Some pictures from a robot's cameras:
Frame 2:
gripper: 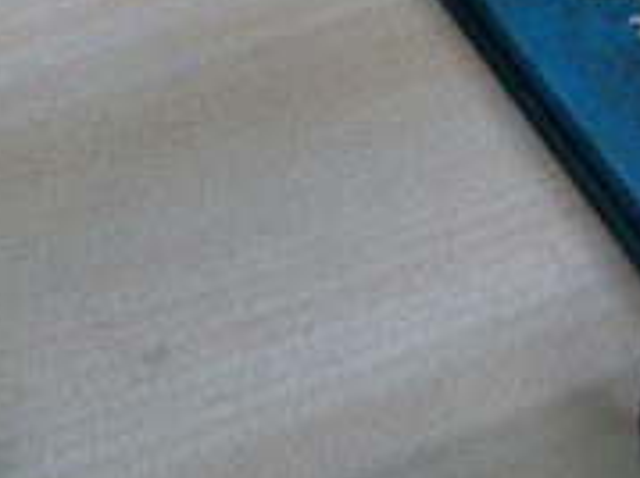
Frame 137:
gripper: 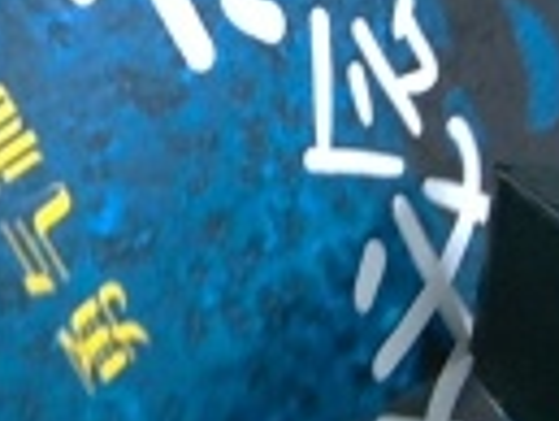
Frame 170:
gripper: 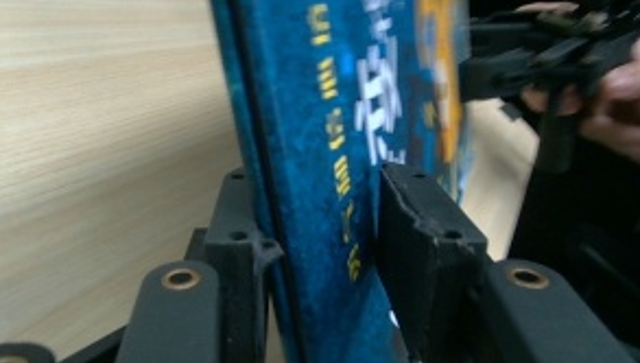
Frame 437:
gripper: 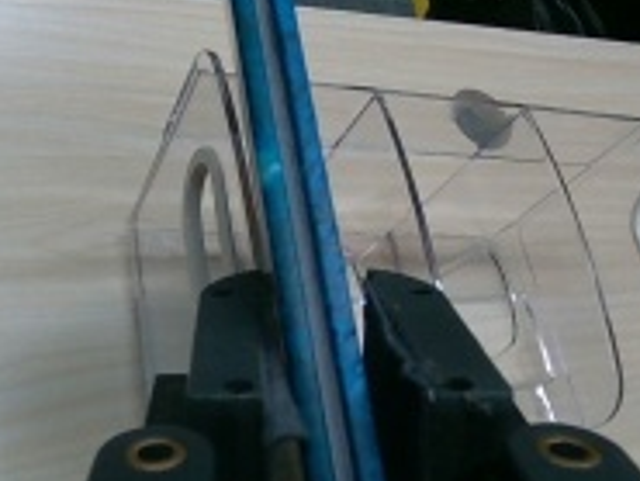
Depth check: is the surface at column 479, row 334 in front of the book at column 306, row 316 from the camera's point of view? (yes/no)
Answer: No
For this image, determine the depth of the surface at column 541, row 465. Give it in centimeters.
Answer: 7.0
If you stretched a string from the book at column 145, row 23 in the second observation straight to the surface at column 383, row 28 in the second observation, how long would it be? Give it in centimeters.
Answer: 3.0
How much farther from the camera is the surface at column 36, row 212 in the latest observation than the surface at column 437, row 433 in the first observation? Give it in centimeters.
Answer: 25.8
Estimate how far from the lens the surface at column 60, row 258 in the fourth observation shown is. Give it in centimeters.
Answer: 35.2
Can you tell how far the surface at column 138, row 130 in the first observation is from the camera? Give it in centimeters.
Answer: 11.6
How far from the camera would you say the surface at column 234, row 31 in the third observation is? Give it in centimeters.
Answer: 6.4
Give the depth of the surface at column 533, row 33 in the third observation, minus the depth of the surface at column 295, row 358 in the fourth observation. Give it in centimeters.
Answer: 22.6
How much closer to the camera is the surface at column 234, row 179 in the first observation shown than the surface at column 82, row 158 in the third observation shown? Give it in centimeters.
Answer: 3.3
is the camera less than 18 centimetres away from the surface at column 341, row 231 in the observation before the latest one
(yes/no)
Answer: Yes
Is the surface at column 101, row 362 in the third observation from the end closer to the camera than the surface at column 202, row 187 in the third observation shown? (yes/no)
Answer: Yes
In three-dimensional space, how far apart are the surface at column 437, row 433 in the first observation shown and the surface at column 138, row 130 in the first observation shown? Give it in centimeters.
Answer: 6.1
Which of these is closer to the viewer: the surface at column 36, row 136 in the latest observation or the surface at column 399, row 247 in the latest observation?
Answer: surface at column 36, row 136 in the latest observation
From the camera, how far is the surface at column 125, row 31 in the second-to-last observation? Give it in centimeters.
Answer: 20.5
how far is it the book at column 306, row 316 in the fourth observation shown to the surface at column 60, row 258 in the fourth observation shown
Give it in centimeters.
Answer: 29.0
